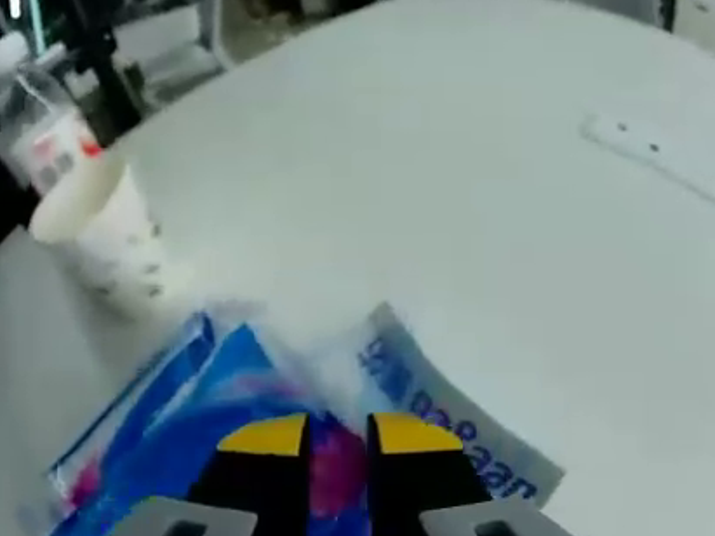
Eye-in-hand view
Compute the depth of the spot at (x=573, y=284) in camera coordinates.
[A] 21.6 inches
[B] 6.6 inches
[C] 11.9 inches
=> B
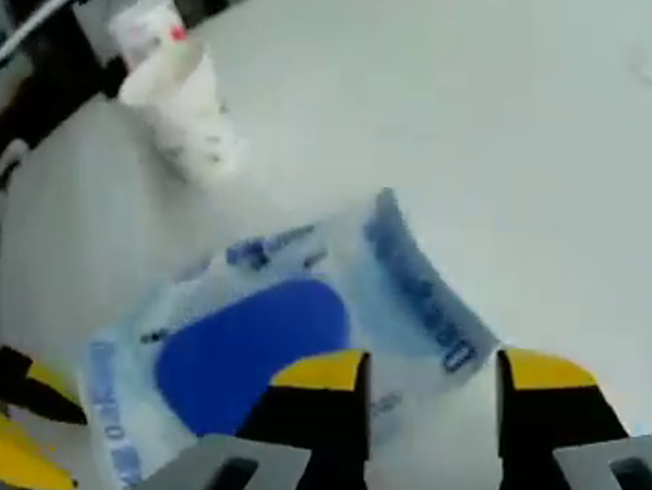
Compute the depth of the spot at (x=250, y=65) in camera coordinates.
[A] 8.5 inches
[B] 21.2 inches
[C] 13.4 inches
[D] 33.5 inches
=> C
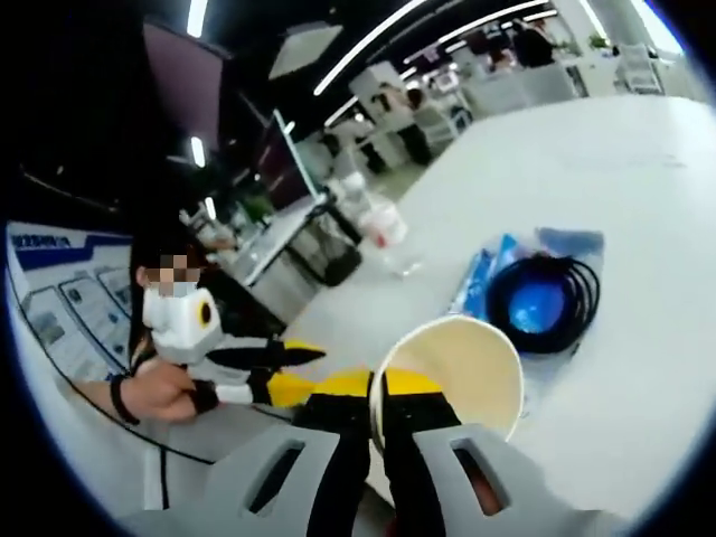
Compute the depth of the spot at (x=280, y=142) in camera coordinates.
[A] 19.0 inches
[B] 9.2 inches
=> A
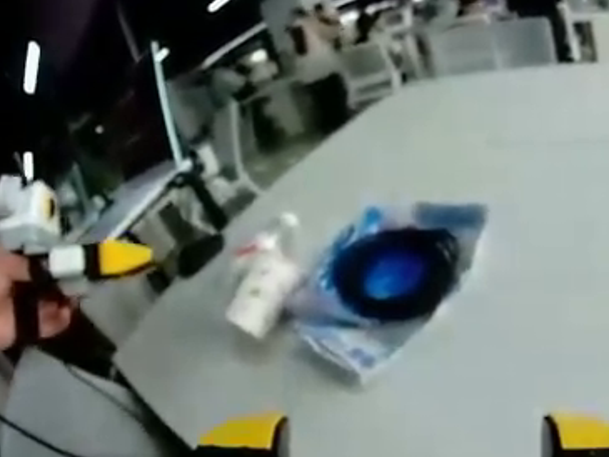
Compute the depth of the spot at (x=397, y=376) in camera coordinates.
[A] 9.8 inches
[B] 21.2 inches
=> A
